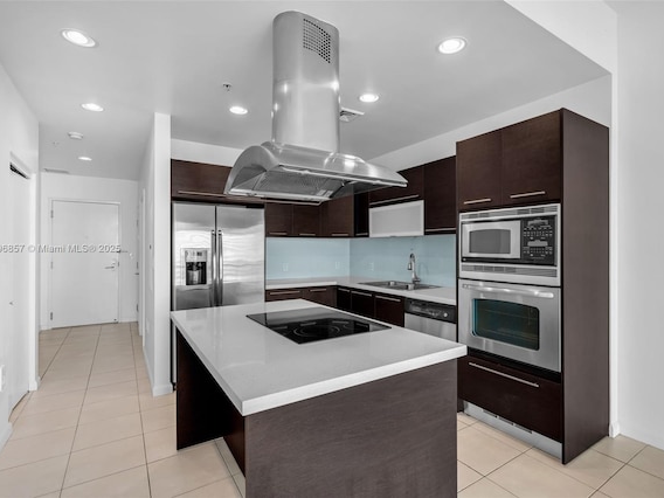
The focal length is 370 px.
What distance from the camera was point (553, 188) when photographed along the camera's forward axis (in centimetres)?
221

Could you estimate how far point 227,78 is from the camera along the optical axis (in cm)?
265

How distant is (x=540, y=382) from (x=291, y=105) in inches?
87.9

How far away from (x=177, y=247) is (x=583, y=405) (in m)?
3.49

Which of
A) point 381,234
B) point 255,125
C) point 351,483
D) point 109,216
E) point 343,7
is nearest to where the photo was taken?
point 351,483

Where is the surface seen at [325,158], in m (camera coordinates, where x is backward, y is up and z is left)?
(-1.71, 0.42, 0.03)

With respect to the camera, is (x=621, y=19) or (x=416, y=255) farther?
(x=416, y=255)

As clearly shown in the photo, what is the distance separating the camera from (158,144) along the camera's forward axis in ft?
11.2

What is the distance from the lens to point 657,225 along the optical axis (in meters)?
2.31

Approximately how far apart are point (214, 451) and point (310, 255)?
307 centimetres

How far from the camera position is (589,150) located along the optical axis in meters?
2.35

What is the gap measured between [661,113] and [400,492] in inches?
108

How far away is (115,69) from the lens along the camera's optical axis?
2.54m

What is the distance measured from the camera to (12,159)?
114 inches

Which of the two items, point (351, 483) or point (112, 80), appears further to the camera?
point (112, 80)

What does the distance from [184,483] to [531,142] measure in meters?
2.95

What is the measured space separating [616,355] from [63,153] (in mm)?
6186

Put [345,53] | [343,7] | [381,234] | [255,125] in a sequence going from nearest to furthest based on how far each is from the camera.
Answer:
[343,7]
[345,53]
[255,125]
[381,234]

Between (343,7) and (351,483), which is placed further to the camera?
(343,7)

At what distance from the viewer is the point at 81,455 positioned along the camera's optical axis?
2.44 m

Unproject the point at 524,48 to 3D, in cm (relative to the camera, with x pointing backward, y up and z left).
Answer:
(-221, 123, -118)

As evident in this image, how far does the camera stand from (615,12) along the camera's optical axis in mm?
2497

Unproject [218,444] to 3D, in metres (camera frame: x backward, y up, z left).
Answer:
(-2.52, -1.32, 0.77)
